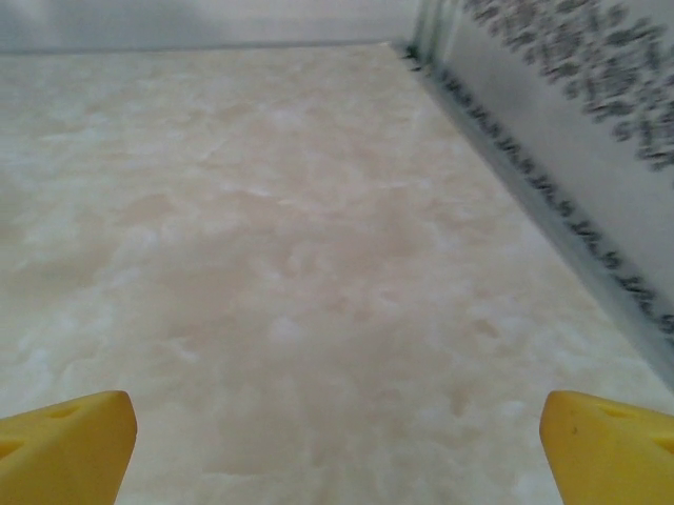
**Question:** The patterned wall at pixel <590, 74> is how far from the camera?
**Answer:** 0.311 m

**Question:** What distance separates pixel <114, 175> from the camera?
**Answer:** 0.273 m

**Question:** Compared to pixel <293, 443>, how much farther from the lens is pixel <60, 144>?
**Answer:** 0.110 m

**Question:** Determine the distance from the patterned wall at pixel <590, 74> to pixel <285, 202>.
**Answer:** 0.251 m

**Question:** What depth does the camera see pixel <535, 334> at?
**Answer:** 0.227 m

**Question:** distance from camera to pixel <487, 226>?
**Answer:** 0.280 m

